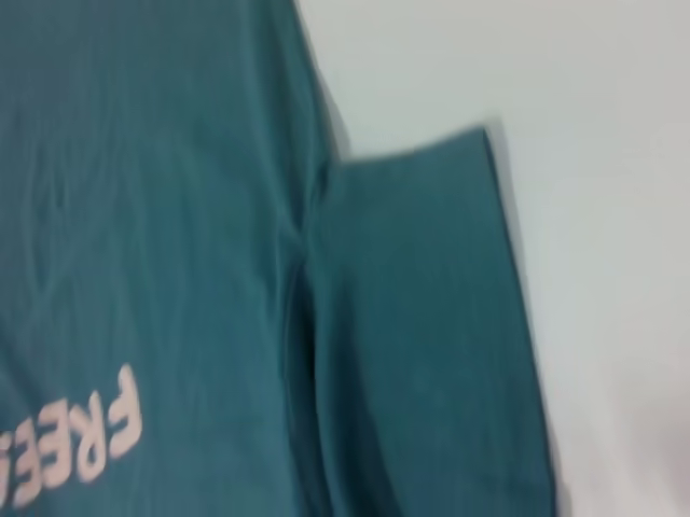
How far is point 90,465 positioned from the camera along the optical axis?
1.293 ft

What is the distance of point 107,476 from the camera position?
381 mm

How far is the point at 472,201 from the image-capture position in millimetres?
256

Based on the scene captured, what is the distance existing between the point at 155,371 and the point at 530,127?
0.240 m

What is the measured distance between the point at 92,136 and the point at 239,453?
258mm

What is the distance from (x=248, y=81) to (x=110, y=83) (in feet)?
0.470

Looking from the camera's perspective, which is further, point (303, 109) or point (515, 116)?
point (303, 109)

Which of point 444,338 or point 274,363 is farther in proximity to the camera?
point 274,363

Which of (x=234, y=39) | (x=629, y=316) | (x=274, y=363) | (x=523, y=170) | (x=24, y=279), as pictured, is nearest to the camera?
(x=629, y=316)

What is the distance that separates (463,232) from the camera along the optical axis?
0.257 meters

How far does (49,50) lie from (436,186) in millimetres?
387

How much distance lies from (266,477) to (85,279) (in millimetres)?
207

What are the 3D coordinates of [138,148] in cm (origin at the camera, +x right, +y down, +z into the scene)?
(-13.3, -7.1, 41.1)

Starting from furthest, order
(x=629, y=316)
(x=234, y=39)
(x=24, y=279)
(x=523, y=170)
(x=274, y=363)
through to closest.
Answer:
(x=24, y=279), (x=234, y=39), (x=274, y=363), (x=523, y=170), (x=629, y=316)

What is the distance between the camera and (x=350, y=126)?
0.998 ft

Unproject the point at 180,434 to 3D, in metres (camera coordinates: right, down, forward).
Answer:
(-0.089, 0.090, 0.343)

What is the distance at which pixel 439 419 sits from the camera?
0.826 feet

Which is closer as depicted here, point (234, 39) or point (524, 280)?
point (524, 280)

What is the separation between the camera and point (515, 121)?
0.251m

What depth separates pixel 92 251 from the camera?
42.7 centimetres

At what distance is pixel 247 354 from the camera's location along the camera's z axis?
31.5 cm

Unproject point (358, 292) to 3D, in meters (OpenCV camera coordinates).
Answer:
(0.003, 0.013, 0.284)

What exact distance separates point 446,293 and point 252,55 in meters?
0.180
